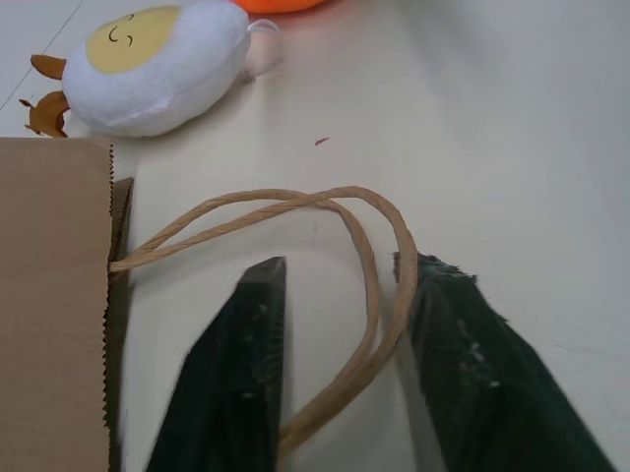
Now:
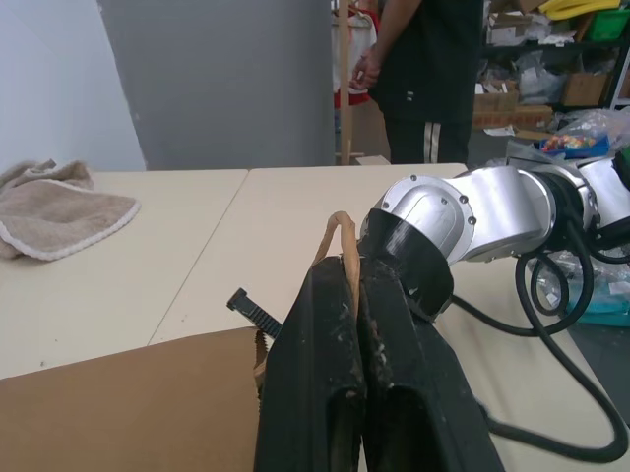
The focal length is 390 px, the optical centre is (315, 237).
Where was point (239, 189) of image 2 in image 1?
out of view
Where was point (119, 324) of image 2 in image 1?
out of view
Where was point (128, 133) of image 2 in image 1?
out of view
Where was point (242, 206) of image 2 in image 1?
out of view
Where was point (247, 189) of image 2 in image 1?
out of view
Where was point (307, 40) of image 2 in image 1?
out of view
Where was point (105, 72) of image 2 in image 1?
out of view
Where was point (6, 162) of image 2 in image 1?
out of view
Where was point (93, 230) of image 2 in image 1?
out of view
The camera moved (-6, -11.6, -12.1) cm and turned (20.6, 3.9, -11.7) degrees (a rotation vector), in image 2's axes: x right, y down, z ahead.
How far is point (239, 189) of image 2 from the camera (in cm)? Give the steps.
Match in image 1: out of view, so can't triangulate
Depth by eye ≈ 62.6 cm
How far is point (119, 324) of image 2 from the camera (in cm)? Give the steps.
Match in image 1: out of view, so can't triangulate
Depth by eye ≈ 37.7 cm
